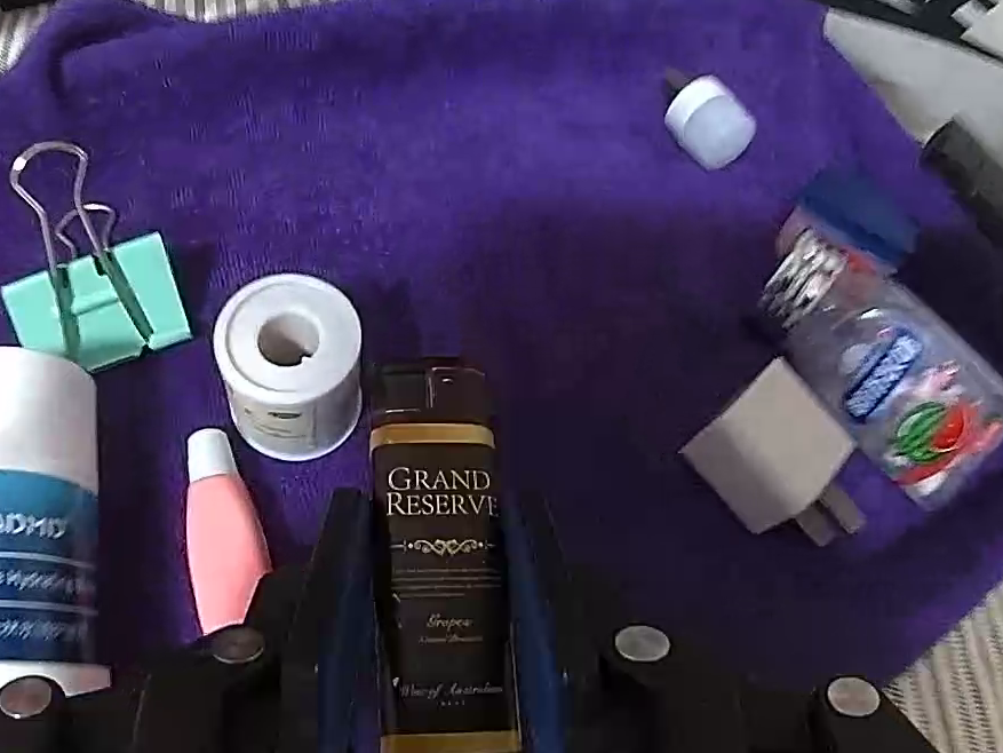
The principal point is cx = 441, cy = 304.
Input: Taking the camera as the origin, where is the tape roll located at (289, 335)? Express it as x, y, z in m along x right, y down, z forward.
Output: (-0.029, 0.001, 0.137)
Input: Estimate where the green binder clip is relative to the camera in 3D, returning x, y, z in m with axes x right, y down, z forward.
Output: (-0.077, -0.005, 0.148)
